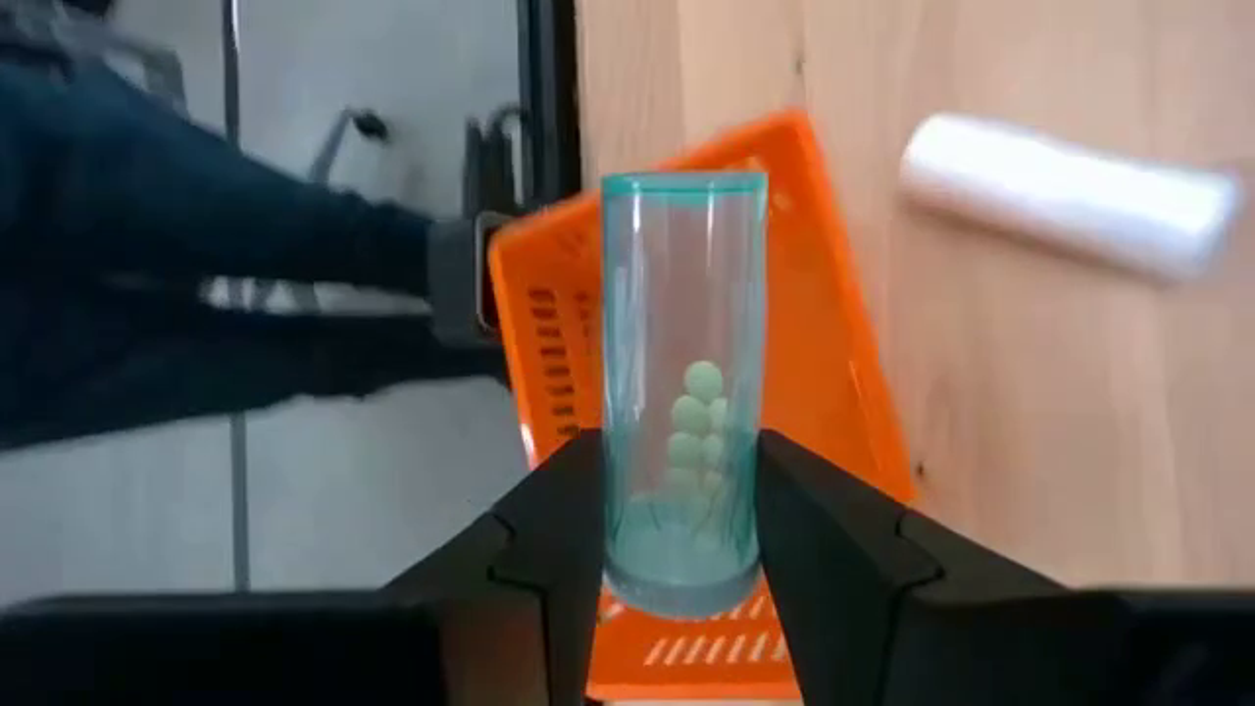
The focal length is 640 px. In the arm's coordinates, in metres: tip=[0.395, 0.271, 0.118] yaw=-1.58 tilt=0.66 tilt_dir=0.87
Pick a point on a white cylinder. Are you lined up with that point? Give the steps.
White cylinder: pixel (1071, 191)
Going straight down, the gripper lands at: (687, 461)
Offset right in the picture ≈ 0.063 m
Offset up in the picture ≈ 0.065 m
Picture right, in the arm's axes = (cos(yaw), sin(yaw)) = (cos(-1.58), sin(-1.58)) = (-0.009, -1.000)
Picture up, in the arm's axes = (-sin(yaw), cos(yaw)) = (1.000, -0.009)
Move = offset right × picture right + offset up × picture up = 0.063 × (-0.009, -1.000) + 0.065 × (1.000, -0.009) = (0.064, -0.064) m
Target = tip + move = (0.395, 0.271) + (0.064, -0.064) = (0.459, 0.207) m
Length of the move = √(0.064² + (-0.064)²) = 0.091 m
Lined up (within 0.02 m)? 0.091 ≥ 0.02, so no
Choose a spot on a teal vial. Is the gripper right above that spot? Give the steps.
Teal vial: pixel (683, 373)
Going straight down, the gripper lands at: (687, 461)
Offset right in the picture ≈ 0.007 m
Offset up in the picture ≈ 0.015 m
Picture right, in the arm's axes = (cos(yaw), sin(yaw)) = (cos(-1.58), sin(-1.58)) = (-0.009, -1.000)
Picture up, in the arm's axes = (-sin(yaw), cos(yaw)) = (1.000, -0.009)
Move = offset right × picture right + offset up × picture up = 0.007 × (-0.009, -1.000) + 0.015 × (1.000, -0.009) = (0.015, -0.007) m
Target = tip + move = (0.395, 0.271) + (0.015, -0.007) = (0.410, 0.264) m
Length of the move = √(0.015² + (-0.007)²) = 0.017 m
Lined up (within 0.02 m)? 0.017 < 0.02, so yes
